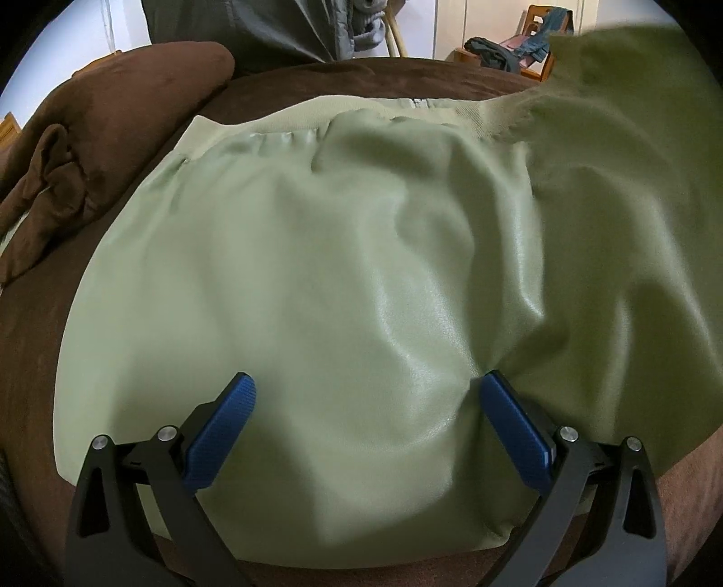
**Question:** So how far away from us is the pale green leather-look jacket near (316, 280) in this picture, in cm?
**Answer:** 12.2

**Question:** Quick one: depth of the spot at (347, 289), in cm?
**Answer:** 11.8

**Question:** Could you estimate how far the spot at (284, 516) is from the camera, in cm?
**Answer:** 8.2

**Question:** Hey, which is nearer the camera, the spot at (513, 306) or the spot at (319, 491)?
**Answer:** spot at (319, 491)

**Question:** What's the distance from my viewpoint to the spot at (219, 151), in cm?
**Answer:** 16.9

